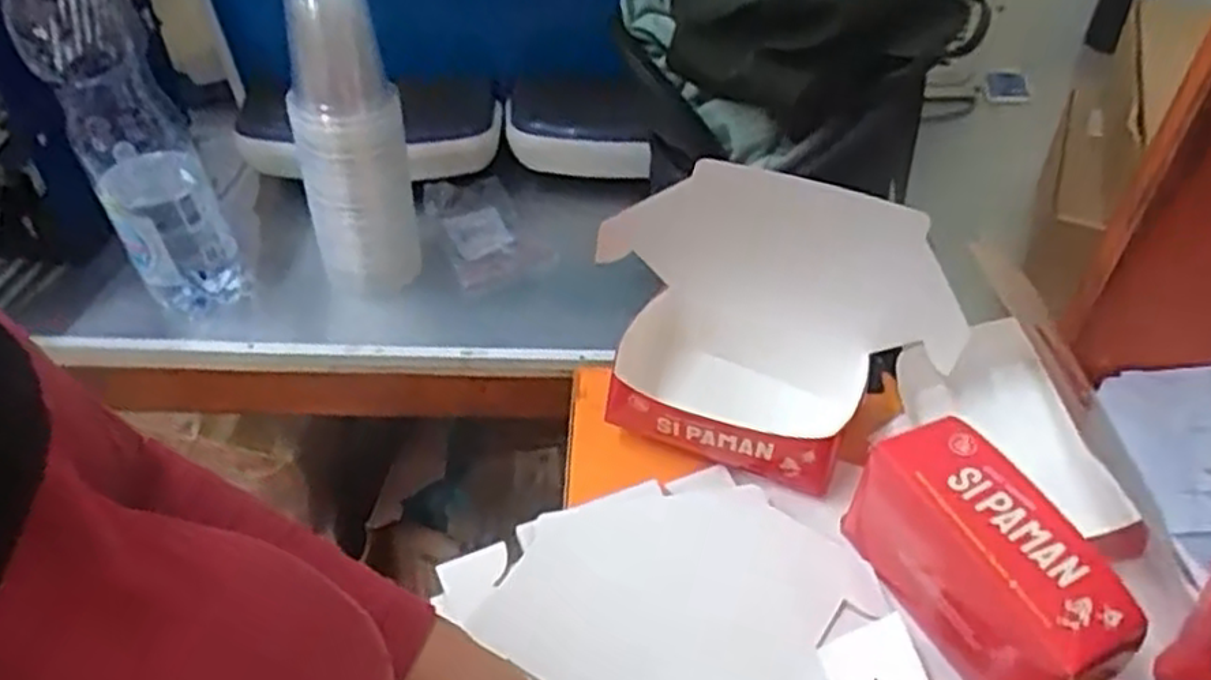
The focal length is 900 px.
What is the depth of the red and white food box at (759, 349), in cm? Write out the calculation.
Edges: (624, 333), (969, 333)
Actual size ≈ 25.9 cm
Size in the image = 969 - 624 = 345 px
Distance = focal length · actual size / size in the image = 900 · 25.9 / 345 = 67.6 cm
